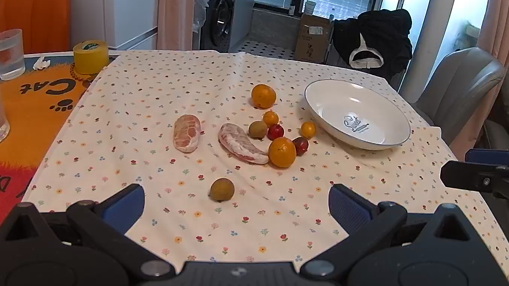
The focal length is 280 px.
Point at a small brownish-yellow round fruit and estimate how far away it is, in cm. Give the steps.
Pixel: (222, 188)
Edge pixels: (210, 189), (234, 189)
Size in pixels = 234 − 210 = 24 px
Physical size ≈ 2.8 cm
Distance = focal length × physical size ÷ size in pixels = 280 × 2.8 ÷ 24 = 32.7 cm
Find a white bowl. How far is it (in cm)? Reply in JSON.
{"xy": [352, 112], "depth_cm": 51.9}
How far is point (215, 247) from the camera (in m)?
0.27
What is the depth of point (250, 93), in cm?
53.8
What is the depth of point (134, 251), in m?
0.07
